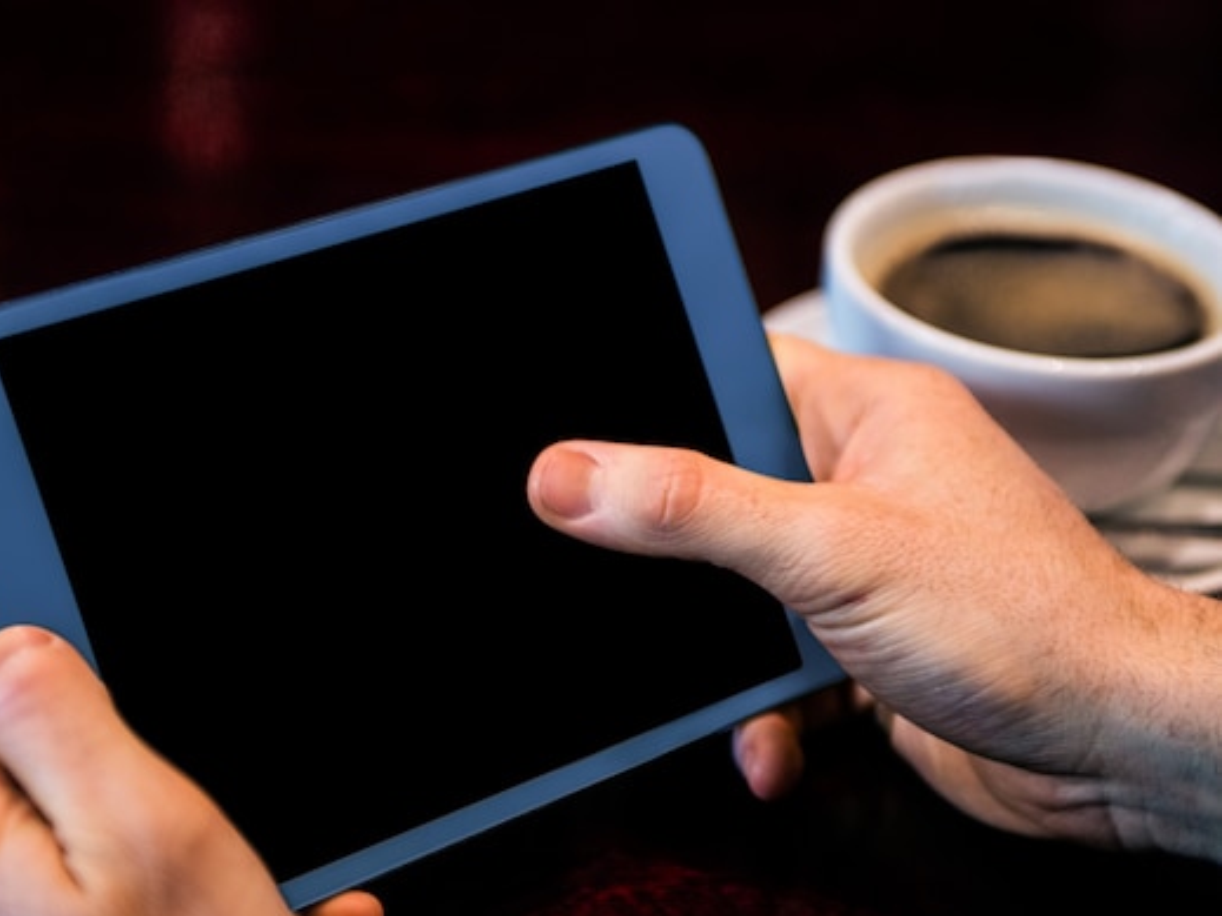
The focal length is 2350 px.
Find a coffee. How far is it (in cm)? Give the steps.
Position in the image: (1048, 295)
Edge pixels: (886, 276), (1204, 314)
Size in the image = √((1204 - 886)² + (314 - 276)²) = 320 px
Physical size ≈ 9.1 cm
Distance = focal length · physical size / size in the image = 2350 · 9.1 / 320 = 66.8 cm
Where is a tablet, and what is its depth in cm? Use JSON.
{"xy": [380, 500], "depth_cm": 53.0}
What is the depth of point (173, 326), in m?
0.519
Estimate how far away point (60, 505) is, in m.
0.505
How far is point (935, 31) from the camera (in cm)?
90.4
